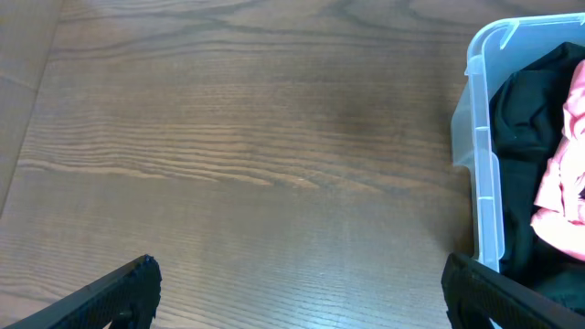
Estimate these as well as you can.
5 cm forward along the gripper axis — would that still leave it short of the pink garment at 559,217? True or false?
Answer: true
Exercise: find the lateral displacement from the fingertips to the pink garment at 559,217. Tell me briefly.
Answer: About 20.5 cm to the right.
Does the TCP fall short of the black garment at 528,99 after 40 cm along its heading? True or false?
Answer: false
To line the hand up with the black garment at 528,99, how far left or right, and how far up or down? Tell me briefly.
Answer: It needs 20.0 cm to the right and 1.3 cm up.
